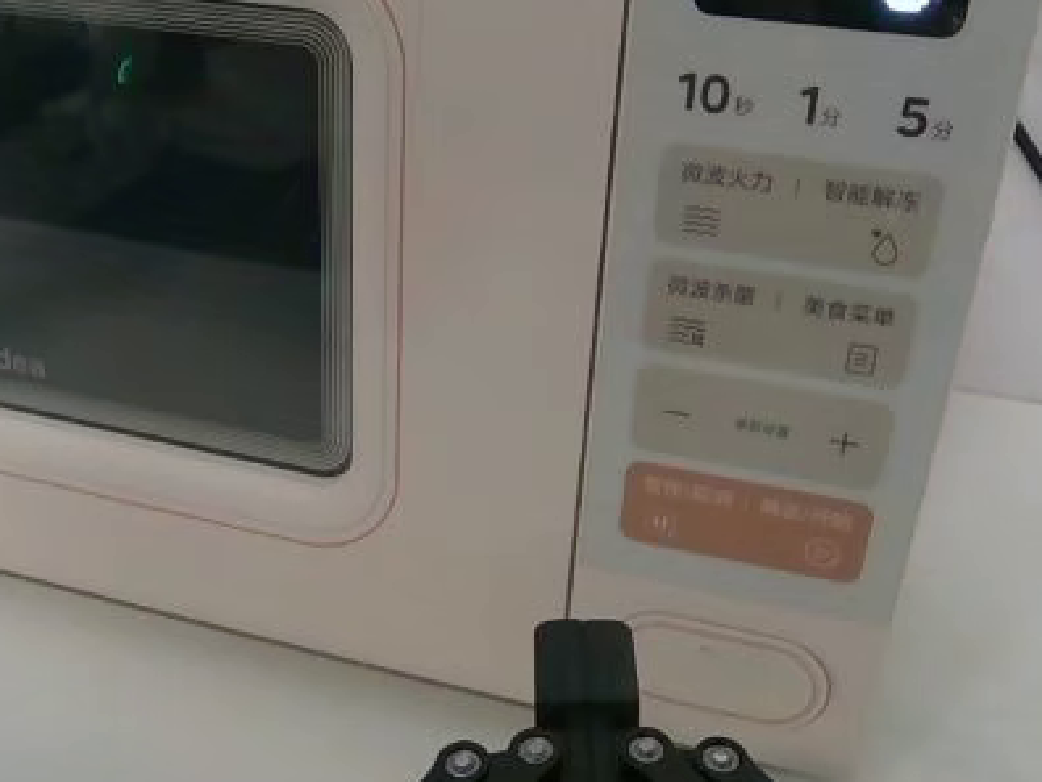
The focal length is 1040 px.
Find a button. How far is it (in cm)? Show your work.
Position in the image: (709, 417)
Opposite edges: (636, 403), (884, 449)
Span in pixels = √((884 - 636)² + (449 - 403)²) = 252 px
Real span ≈ 5.8 cm
Depth = focal length × real span / span in pixels = 1040 × 5.8 / 252 = 23.9 cm
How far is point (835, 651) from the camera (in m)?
0.260
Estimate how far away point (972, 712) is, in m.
0.323
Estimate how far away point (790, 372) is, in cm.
23.6
